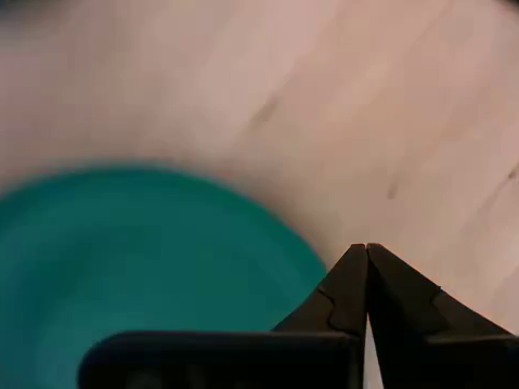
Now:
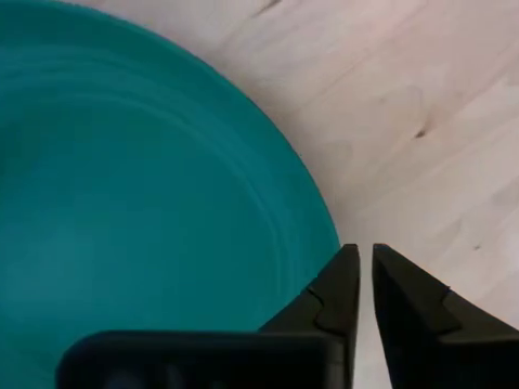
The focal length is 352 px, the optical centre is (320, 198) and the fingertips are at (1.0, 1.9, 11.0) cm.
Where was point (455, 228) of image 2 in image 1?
[440, 257]
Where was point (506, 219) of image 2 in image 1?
[479, 242]
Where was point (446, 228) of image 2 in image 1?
[433, 256]
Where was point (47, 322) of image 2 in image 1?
out of view
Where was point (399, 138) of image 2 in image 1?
[375, 199]
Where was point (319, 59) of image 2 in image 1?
[302, 151]
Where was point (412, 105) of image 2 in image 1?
[379, 173]
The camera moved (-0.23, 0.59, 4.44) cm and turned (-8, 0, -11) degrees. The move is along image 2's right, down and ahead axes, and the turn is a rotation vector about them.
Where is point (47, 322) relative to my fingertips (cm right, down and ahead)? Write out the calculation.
Same point in image 1: out of view, so can't triangulate
Depth by eye ≈ 20.1 cm
Right of the camera ≈ -15.9 cm
Down from the camera ≈ 7.2 cm
Offset = (right, down, depth) - fingertips = (-15.9, 7.2, 20.1) - (1.0, 1.9, 11.0) = (-16.9, 5.3, 9.1) cm
Would closing now pinch that exact spot? no
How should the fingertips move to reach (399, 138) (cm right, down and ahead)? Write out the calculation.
Same point in image 1: (375, 199)
Lens distortion: small
Corrected for the turn = (375, 199) rotated by (8, 0, 11) degrees = (379, 160)
Shift in y = 160 - 138 = 22 px
Pixels from centre = 160 - 198 = -38 px
Depth = (focal length * move down - pixels from centre * move ahead) / shift = (352 * 0.59 - (-38) * 4.44) / 22 = (207.68 - (-168.72)) / 22 = 376.4 / 22 = 17.1 cm
Right of the camera = (x - centre x) * depth / focal length = (399 - 320) * 17.1 / 352 = 3.8 cm
Down from the camera = (y - centre y) * depth / focal length = (138 - 198) * 17.1 / 352 = -2.9 cm
Offset = (right, down, depth) - fingertips = (3.8, -2.9, 17.1) - (1.0, 1.9, 11.0) = (2.8, -4.8, 6.1) cm
Would closing now pinch that exact spot? no
